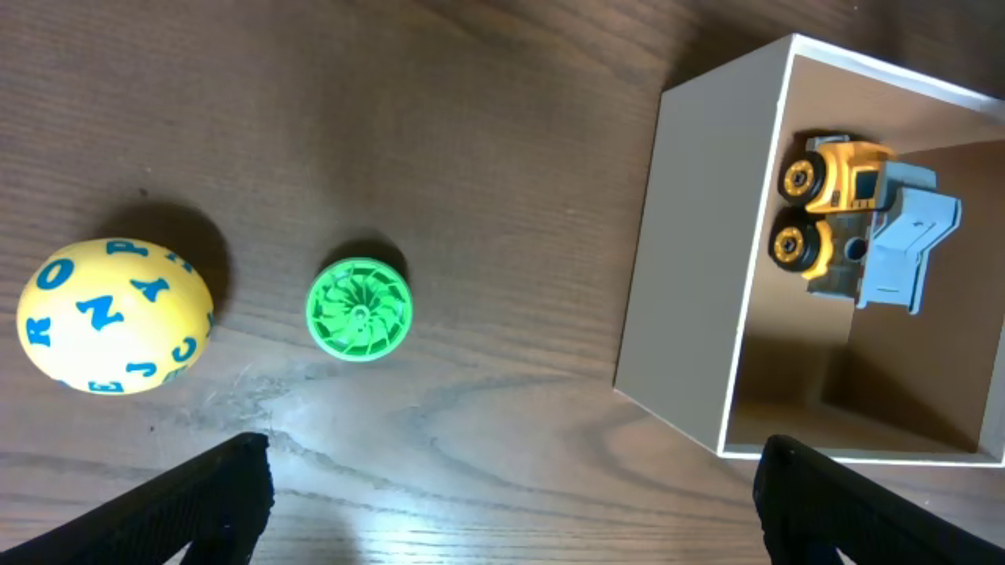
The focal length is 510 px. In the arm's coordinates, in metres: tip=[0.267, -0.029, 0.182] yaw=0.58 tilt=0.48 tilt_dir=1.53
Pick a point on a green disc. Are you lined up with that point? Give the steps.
Green disc: at (360, 308)
Where the gripper would land: (407, 327)
Gap right in the picture ≈ -0.023 m
Gap up in the picture ≈ 0.010 m
Picture right, in the arm's axes = (cos(yaw), sin(yaw)) = (cos(0.58), sin(0.58)) = (0.836, 0.548)
Picture up, in the arm's axes = (-sin(yaw), cos(yaw)) = (-0.548, 0.836)
Move = gap right · picture right + gap up · picture up = -0.023 · (0.836, 0.548) + 0.010 · (-0.548, 0.836) = (-0.025, -0.004) m
New position = tip + move = (0.267, -0.029) + (-0.025, -0.004) = (0.242, -0.033) m
Length of the move = √((-0.025)² + (-0.004)²) = 0.025 m
Lined up (within 0.02 m)? 0.025 ≥ 0.02, so no
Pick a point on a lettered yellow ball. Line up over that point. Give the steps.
Lettered yellow ball: at (115, 314)
Where the gripper would land: (407, 327)
Gap right in the picture ≈ -0.112 m
Gap up in the picture ≈ 0.015 m
Picture right, in the arm's axes = (cos(yaw), sin(yaw)) = (cos(0.58), sin(0.58)) = (0.836, 0.548)
Picture up, in the arm's axes = (-sin(yaw), cos(yaw)) = (-0.548, 0.836)
Move = gap right · picture right + gap up · picture up = -0.112 · (0.836, 0.548) + 0.015 · (-0.548, 0.836) = (-0.102, -0.049) m
New position = tip + move = (0.267, -0.029) + (-0.102, -0.049) = (0.165, -0.078) m
Length of the move = √((-0.102)² + (-0.049)²) = 0.113 m
Lined up to begin with (within 0.02 m)? 0.113 ≥ 0.02, so no
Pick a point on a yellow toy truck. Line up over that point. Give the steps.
Yellow toy truck: at (858, 220)
Where the gripper would land: (407, 327)
Gap right in the picture ≈ 0.255 m
Gap up in the picture ≈ 0.058 m
Picture right, in the arm's axes = (cos(yaw), sin(yaw)) = (cos(0.58), sin(0.58)) = (0.836, 0.548)
Picture up, in the arm's axes = (-sin(yaw), cos(yaw)) = (-0.548, 0.836)
Move = gap right · picture right + gap up · picture up = 0.255 · (0.836, 0.548) + 0.058 · (-0.548, 0.836) = (0.181, 0.188) m
New position = tip + move = (0.267, -0.029) + (0.181, 0.188) = (0.448, 0.159) m
Length of the move = √(0.181² + 0.188²) = 0.261 m
Lined up to begin with (within 0.02 m)? 0.261 ≥ 0.02, so no
